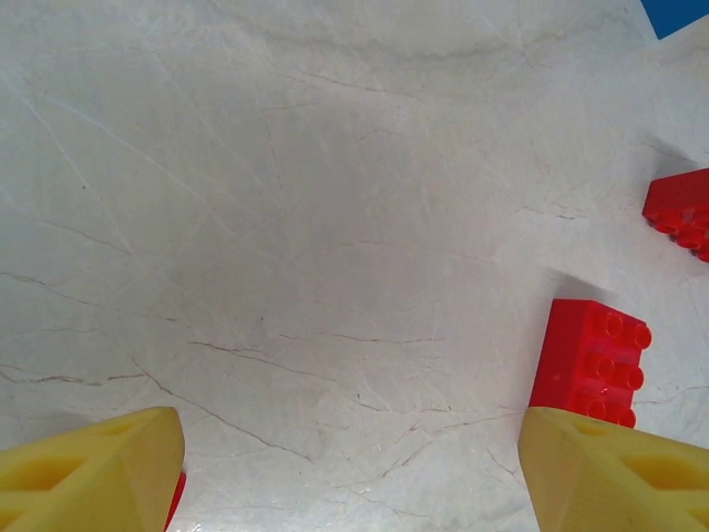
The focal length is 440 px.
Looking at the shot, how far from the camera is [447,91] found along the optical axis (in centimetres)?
16.9

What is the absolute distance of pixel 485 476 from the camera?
0.546 feet

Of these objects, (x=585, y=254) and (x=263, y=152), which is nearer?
(x=263, y=152)

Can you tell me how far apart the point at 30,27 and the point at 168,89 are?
0.039 m

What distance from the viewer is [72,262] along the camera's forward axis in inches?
4.86

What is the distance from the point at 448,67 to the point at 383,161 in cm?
4.9

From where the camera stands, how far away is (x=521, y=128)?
0.181 meters

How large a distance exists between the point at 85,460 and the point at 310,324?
0.084m

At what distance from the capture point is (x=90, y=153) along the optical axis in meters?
0.126

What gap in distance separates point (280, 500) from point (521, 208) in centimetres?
14.2

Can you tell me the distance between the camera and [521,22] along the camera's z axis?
184 mm

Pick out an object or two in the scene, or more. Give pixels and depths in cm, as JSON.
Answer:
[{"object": "red brick", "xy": [589, 360], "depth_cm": 16.0}]

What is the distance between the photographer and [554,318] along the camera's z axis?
178mm

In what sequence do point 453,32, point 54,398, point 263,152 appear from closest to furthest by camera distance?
1. point 54,398
2. point 263,152
3. point 453,32

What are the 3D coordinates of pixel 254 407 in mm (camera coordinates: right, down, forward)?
(-30, 45, 139)

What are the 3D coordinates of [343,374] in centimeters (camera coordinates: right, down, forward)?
(-0.1, 3.7, 14.9)

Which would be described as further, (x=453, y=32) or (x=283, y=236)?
(x=453, y=32)

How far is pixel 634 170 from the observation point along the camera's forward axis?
0.664ft
